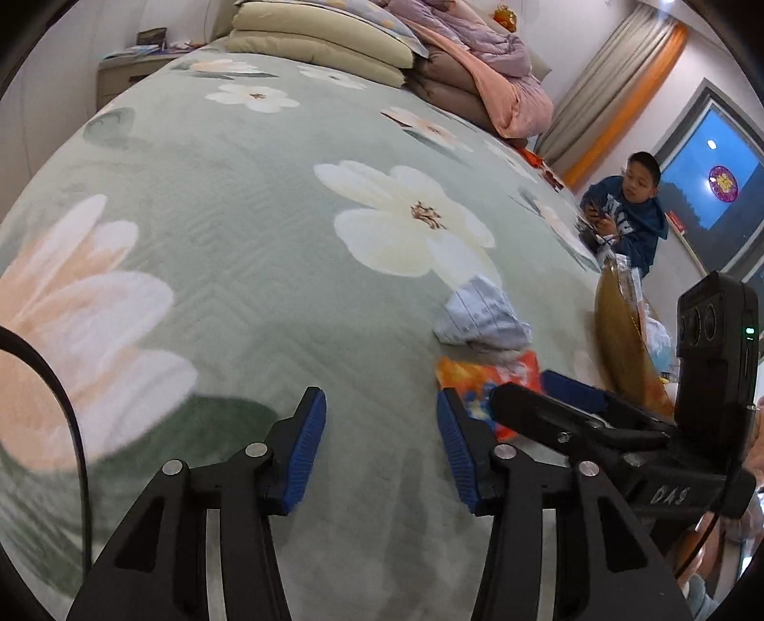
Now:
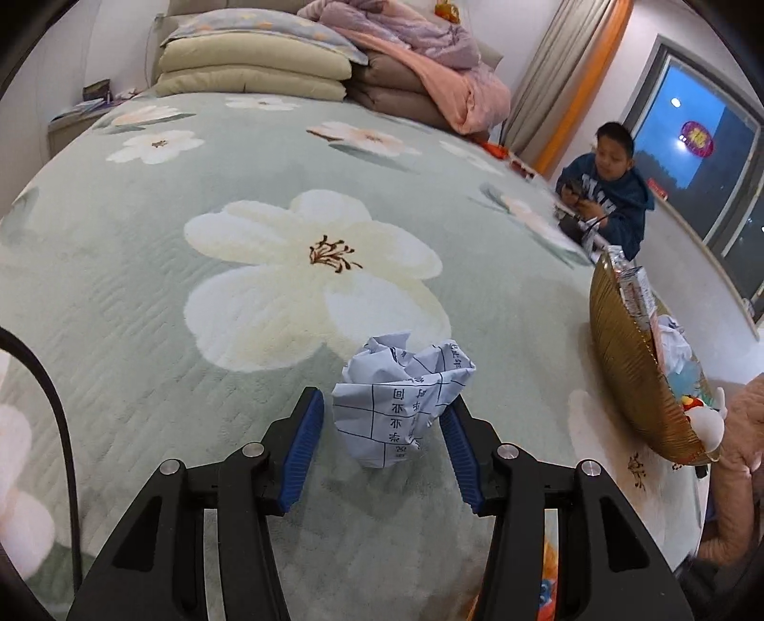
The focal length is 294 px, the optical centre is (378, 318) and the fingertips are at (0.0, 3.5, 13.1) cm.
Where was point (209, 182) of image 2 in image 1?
[320, 139]
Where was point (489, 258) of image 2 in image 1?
[523, 243]
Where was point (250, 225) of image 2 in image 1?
[363, 180]
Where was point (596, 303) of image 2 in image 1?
[600, 296]
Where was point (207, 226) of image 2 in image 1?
[331, 172]
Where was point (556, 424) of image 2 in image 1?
[567, 370]
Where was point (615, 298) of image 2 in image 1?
[615, 291]
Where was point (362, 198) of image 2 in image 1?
[438, 179]
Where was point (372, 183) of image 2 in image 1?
[440, 168]
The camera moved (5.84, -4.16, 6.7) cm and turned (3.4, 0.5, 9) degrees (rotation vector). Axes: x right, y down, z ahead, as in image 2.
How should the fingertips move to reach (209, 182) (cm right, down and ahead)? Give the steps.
Match in image 1: (320, 139)
Lens distortion: too large to triangulate
Depth by eye ≈ 21.1 cm
Right of the camera ≈ -15.2 cm
Down from the camera ≈ -12.2 cm
Offset = (right, down, depth) − fingertips = (-15.2, -12.2, 21.1) − (0.0, 3.5, 13.1) = (-15.2, -15.7, 8.0) cm
Is that point where the fingertips would close? no
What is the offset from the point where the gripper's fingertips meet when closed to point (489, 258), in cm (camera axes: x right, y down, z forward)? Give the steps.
Match in image 1: (523, 243)
Lens distortion: too large to triangulate
Depth by eye ≈ 27.4 cm
Right of the camera ≈ 11.0 cm
Down from the camera ≈ -6.0 cm
Offset = (right, down, depth) − fingertips = (11.0, -6.0, 27.4) − (0.0, 3.5, 13.1) = (11.0, -9.5, 14.3) cm
Is that point where the fingertips would close? no
